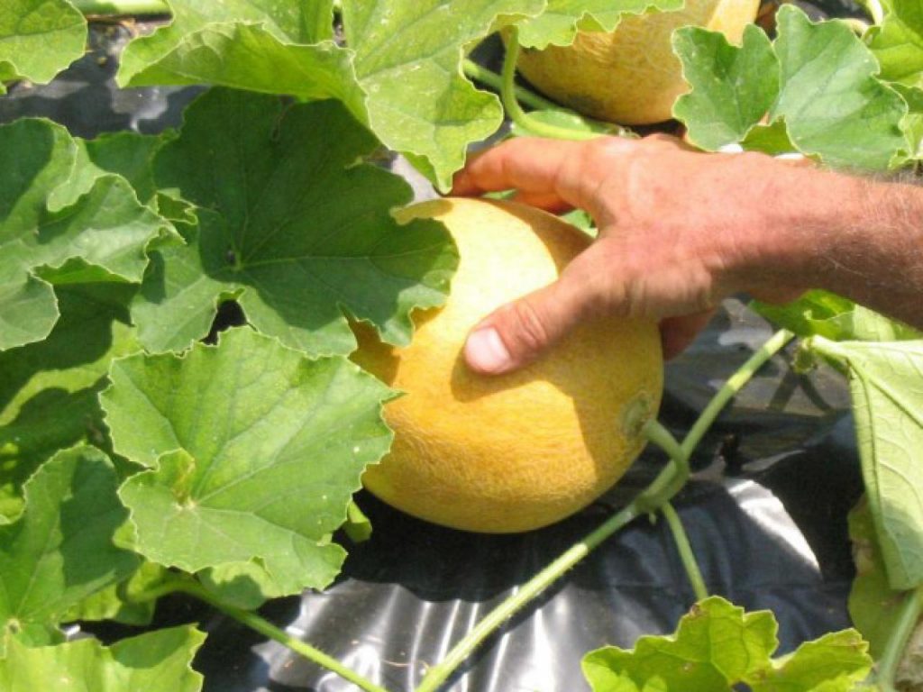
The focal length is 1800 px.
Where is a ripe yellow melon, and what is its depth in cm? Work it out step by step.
Pixel: (511, 413)
Opposite edges: (500, 532), (520, 204)
Span in pixels = sqrt((520 - 500)^2 + (532 - 204)^2) = 329 px
Physical span: about 14.4 cm
Distance = focal length * physical span / span in pixels = 1800 * 14.4 / 329 = 78.8 cm
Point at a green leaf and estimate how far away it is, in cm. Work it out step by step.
Pixel: (287, 231)
Opposite edges: (157, 181), (448, 280)
Span in pixels = sqrt((448 - 157)^2 + (280 - 181)^2) = 307 px
Physical span: about 13.2 cm
Distance = focal length * physical span / span in pixels = 1800 * 13.2 / 307 = 77.4 cm
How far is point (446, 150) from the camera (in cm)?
71.1
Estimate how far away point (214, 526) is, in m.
0.690
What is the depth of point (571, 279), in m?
0.758
